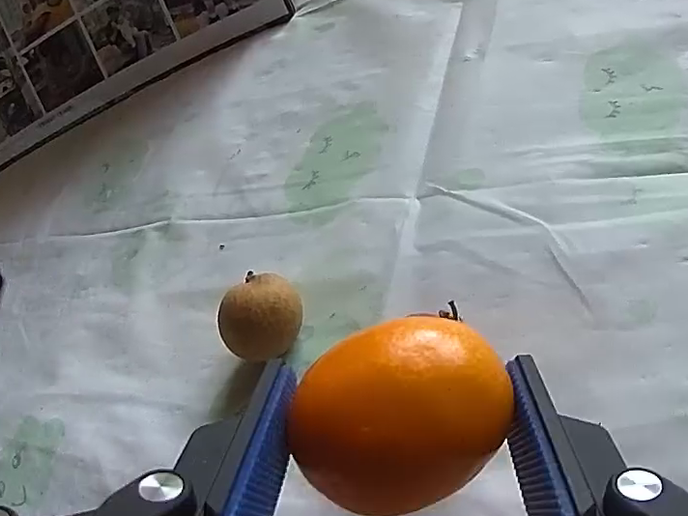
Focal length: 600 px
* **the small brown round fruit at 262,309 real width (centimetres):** 2.6
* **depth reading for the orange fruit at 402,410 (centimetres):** 9.9
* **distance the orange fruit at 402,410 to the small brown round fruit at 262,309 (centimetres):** 8.7
